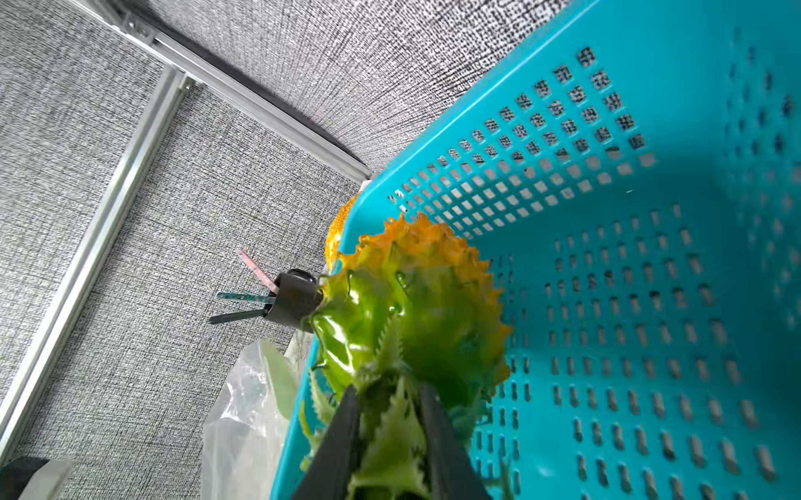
Q1. What up/down adjustment of the end effector, in its own frame, centers it on the basket at [606, 259] (centimetres)?
A1. Up 0.5 cm

Q2. how far is the basket at [606, 259] off the gripper centerline, left or right (centimetres)?
A2. Right 12.8 cm

Q3. Report the distance the basket at [606, 259] lies ahead of the fingertips along the gripper's heading. (in centimetres)
A3. Approx. 8.4 cm

